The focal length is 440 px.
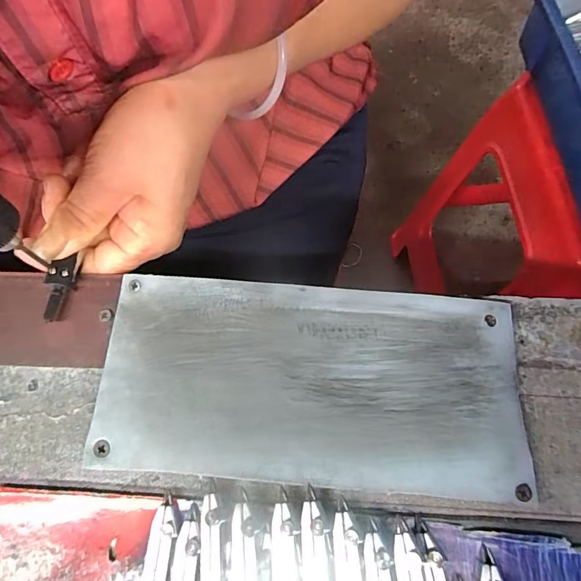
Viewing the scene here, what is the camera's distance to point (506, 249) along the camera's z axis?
0.913m

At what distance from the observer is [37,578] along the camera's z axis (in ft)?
0.640

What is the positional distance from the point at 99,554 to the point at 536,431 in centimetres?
20.8

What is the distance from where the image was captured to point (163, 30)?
187 mm

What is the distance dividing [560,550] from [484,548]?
0.106 feet

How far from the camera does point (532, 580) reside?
0.191 m

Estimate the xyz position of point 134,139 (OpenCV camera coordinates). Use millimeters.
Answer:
(-74, -72, 212)

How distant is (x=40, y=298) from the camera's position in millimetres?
238

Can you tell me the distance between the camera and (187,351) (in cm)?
21.9

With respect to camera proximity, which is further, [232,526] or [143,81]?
[143,81]

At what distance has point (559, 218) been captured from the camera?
1.470 ft

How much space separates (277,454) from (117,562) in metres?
0.084

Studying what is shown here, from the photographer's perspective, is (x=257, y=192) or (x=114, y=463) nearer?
(x=114, y=463)

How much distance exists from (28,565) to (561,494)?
241 mm

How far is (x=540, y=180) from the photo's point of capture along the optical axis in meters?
0.472

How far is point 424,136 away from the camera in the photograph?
3.343 feet

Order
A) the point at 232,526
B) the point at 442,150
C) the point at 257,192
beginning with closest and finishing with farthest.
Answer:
the point at 232,526 → the point at 257,192 → the point at 442,150

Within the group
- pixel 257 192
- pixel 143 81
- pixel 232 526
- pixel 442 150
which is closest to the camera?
pixel 232 526

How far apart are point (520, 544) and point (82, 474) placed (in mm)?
200

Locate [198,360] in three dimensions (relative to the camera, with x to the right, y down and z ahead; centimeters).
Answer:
(-4.5, 3.4, 21.8)

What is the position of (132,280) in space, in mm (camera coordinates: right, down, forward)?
(-82, -5, 232)

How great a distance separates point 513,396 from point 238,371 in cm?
13.1

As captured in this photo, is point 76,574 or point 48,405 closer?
point 76,574
